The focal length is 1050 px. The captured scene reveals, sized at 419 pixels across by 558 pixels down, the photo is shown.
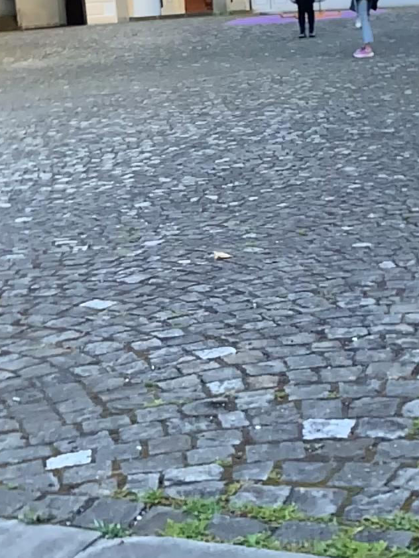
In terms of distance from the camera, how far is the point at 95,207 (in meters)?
4.96

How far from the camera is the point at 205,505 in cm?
172

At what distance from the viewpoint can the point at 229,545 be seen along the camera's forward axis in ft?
5.13

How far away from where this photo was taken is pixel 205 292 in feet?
10.8

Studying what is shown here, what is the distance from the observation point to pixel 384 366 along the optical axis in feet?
7.77

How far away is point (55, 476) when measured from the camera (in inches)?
75.4

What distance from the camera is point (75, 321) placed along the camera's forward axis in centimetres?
307

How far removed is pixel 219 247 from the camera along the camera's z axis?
3954 mm

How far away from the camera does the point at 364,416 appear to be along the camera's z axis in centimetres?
205
